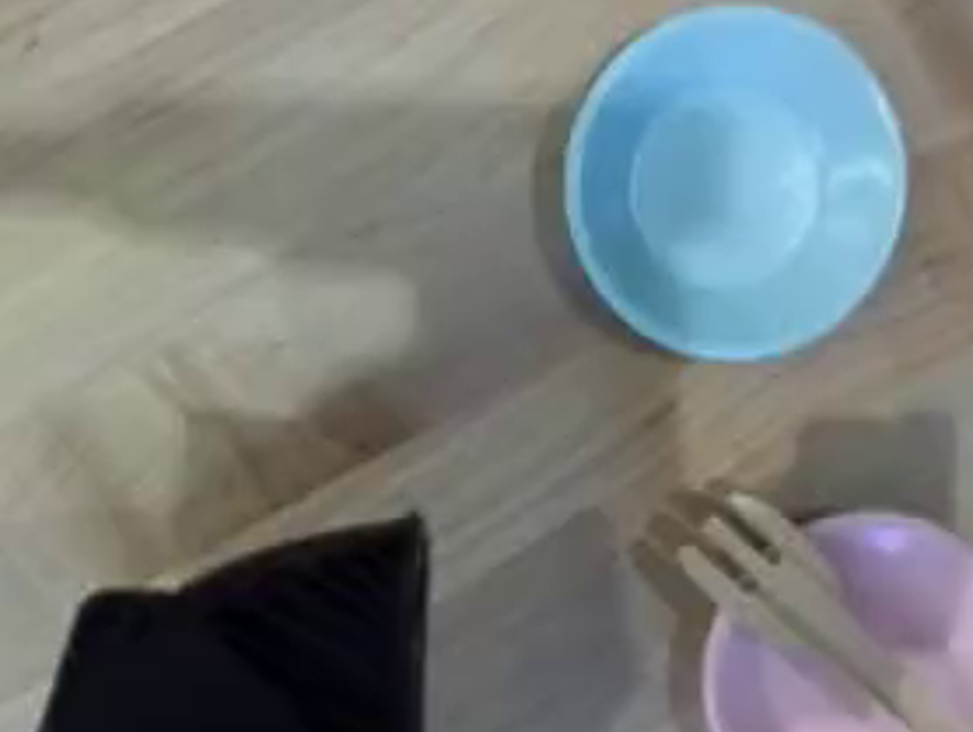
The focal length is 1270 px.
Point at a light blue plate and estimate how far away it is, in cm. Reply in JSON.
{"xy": [736, 138], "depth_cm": 29.6}
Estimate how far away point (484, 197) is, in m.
0.296
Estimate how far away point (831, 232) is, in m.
0.298
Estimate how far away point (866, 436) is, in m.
0.311
